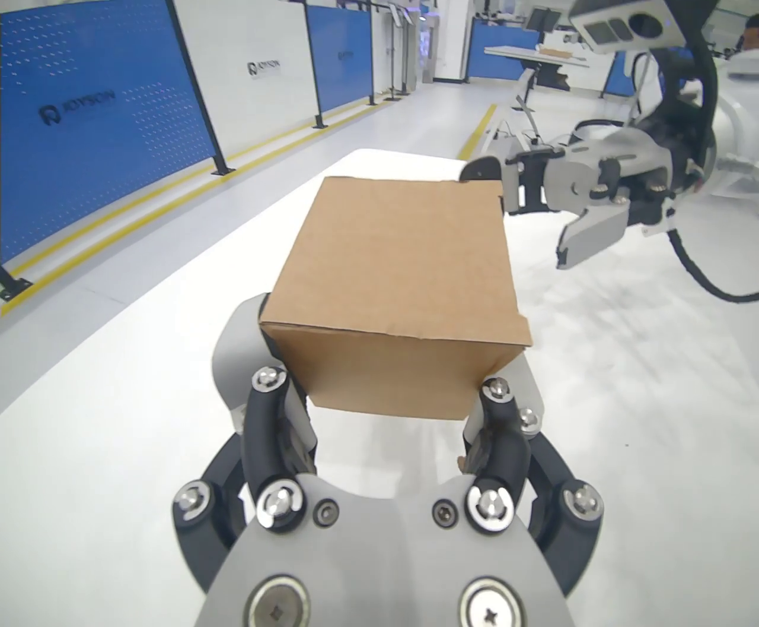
true width of the carton:
0.077 meters
camera-to-carton distance:
0.089 meters
